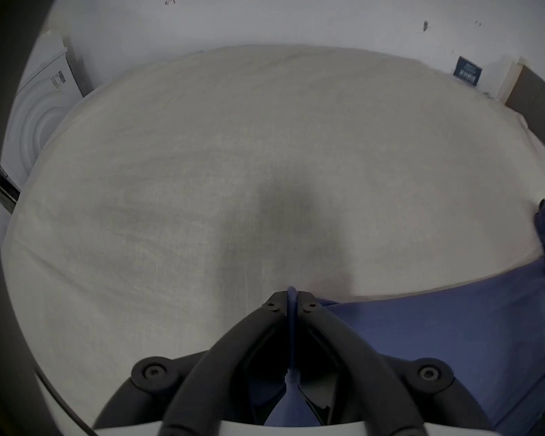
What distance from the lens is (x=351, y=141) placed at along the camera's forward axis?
0.614ft

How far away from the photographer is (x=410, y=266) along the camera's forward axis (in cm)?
12.4

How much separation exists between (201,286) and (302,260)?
0.075 metres

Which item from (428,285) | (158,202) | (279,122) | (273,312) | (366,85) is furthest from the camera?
(366,85)

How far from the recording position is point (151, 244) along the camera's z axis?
0.147 meters

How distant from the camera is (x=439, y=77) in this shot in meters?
0.366

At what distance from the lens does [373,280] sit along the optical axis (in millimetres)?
123

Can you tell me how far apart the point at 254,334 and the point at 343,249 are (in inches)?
3.59

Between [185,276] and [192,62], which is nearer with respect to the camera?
[185,276]

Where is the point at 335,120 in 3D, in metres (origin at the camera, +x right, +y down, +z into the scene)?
(0.074, -0.118, 0.207)

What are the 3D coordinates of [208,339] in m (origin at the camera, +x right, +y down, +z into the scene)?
(-0.045, 0.083, 0.113)

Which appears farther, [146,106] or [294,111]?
[146,106]

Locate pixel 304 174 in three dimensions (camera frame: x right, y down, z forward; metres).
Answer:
(0.028, -0.039, 0.169)

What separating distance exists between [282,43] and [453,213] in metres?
0.715

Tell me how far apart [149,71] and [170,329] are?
0.739m

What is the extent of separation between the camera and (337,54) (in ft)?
1.254

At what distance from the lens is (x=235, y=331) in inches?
2.84

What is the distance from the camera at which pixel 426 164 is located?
16.9 centimetres

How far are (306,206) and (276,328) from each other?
0.325ft

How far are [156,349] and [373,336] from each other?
0.158 meters

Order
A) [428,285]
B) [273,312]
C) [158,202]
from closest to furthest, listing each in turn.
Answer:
1. [273,312]
2. [428,285]
3. [158,202]

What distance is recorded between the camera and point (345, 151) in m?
0.180

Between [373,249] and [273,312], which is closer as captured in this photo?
[273,312]
